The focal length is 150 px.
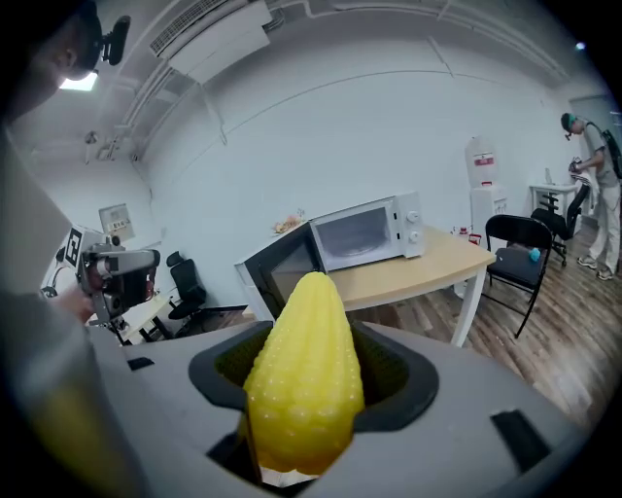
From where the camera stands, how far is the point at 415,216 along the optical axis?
17.31 inches

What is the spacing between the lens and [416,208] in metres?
0.43

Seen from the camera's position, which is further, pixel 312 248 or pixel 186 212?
pixel 186 212

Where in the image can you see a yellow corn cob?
(303, 375)

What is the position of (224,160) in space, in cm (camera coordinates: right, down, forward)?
(-92.8, -95.3, 128.3)

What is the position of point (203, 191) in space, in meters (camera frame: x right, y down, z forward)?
(-1.278, -0.688, 1.429)

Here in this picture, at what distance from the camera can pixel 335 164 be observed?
3.826 ft

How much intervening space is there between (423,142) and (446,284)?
4.438ft

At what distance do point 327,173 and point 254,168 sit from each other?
71.4 centimetres

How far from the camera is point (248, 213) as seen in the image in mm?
1436

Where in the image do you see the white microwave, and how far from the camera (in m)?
[370,231], 0.671 m

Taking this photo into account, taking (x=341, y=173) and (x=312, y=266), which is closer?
(x=312, y=266)

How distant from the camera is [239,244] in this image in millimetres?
1577

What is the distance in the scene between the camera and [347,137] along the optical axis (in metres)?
1.07

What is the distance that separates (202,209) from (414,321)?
2453mm

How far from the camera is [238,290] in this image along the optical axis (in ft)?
6.03

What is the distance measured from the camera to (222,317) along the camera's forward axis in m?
1.88

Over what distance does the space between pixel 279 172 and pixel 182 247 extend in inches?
71.64

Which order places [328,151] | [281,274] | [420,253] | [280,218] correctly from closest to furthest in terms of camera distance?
1. [281,274]
2. [420,253]
3. [328,151]
4. [280,218]
